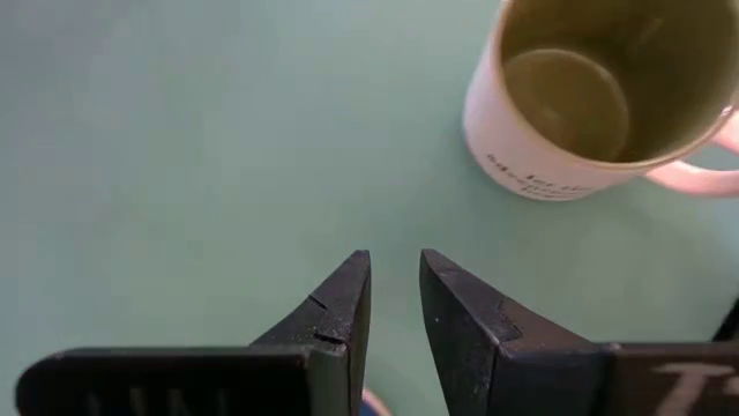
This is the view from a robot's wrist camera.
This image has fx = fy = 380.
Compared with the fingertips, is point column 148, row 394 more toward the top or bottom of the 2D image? Point column 148, row 394 is nearer the bottom of the 2D image than the fingertips.
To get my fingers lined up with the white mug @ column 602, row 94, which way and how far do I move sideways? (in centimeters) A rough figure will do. 13 centimeters right, more or less.
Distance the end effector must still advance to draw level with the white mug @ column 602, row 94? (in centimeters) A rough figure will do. I'd say 14 centimeters.
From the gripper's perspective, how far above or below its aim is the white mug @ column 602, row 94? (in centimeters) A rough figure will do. Looks like 4 centimeters up.
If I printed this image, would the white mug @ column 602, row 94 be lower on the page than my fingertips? No.
